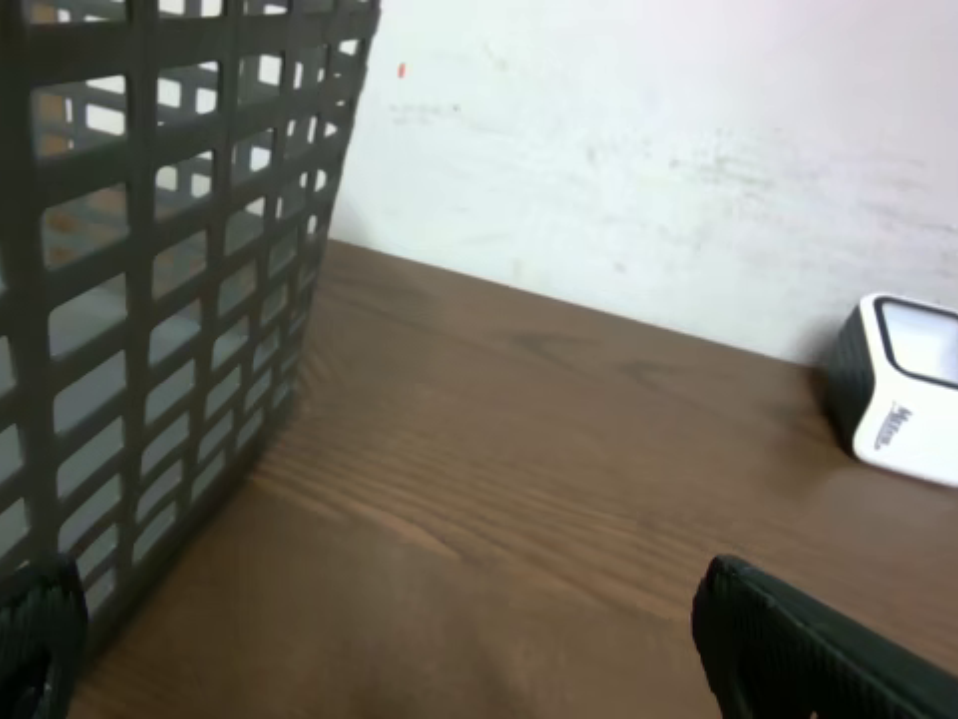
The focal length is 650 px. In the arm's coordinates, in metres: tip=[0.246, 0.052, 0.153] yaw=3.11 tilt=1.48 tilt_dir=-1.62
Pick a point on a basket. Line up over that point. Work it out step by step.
Basket: pixel (42, 176)
Where the gripper would land: below the picture
Gap right in the picture ≈ -0.071 m
Gap up in the picture ≈ 0.057 m
Picture right, in the arm's axes = (cos(yaw), sin(yaw)) = (cos(3.11), sin(3.11)) = (-1.000, 0.032)
Picture up, in the arm's axes = (-sin(yaw), cos(yaw)) = (-0.032, -1.000)
Move = gap right · picture right + gap up · picture up = -0.071 · (-1.000, 0.032) + 0.057 · (-0.032, -1.000) = (0.069, -0.059) m
New position = tip + move = (0.246, 0.052) + (0.069, -0.059) = (0.315, -0.007) m
Length of the move = √(0.069² + (-0.059)²) = 0.091 m
Already lined up (within 0.02 m)? 0.091 ≥ 0.02, so no
